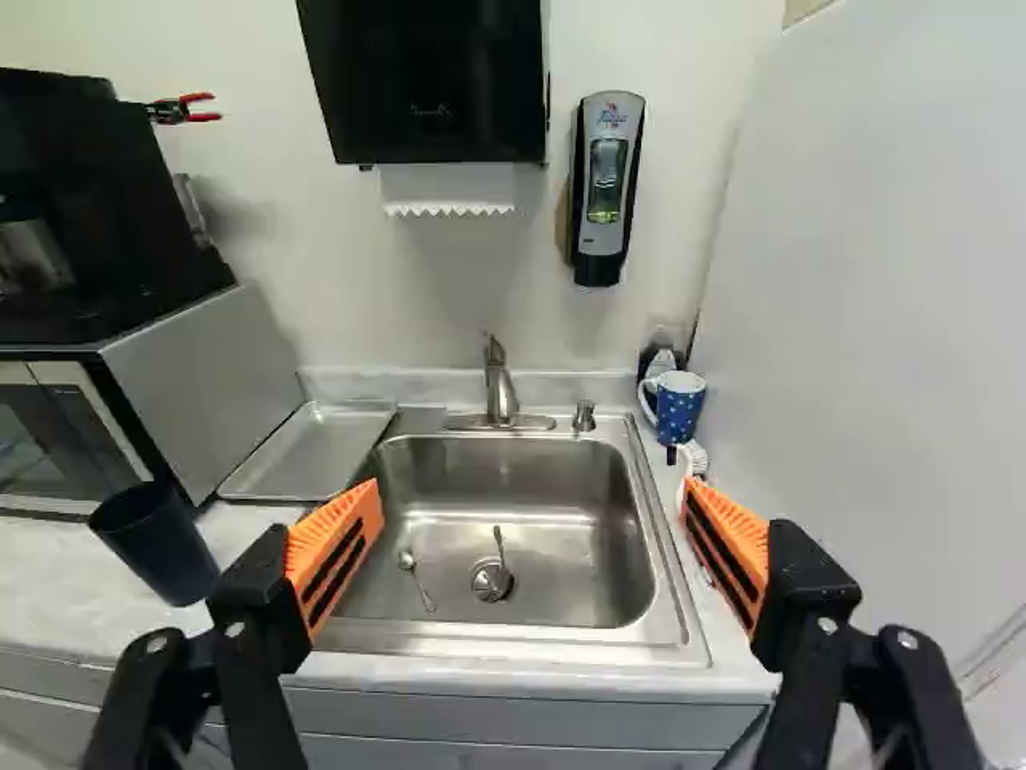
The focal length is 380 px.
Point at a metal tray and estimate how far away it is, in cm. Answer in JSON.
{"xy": [308, 461], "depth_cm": 78.7}
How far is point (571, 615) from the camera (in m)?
0.721
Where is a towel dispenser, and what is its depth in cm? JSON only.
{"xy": [422, 81], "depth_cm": 47.4}
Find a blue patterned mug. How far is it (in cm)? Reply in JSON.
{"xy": [678, 389], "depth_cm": 73.0}
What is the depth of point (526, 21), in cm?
44.2
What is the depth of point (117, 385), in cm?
51.0
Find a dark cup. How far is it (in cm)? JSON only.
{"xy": [145, 522], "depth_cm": 45.2}
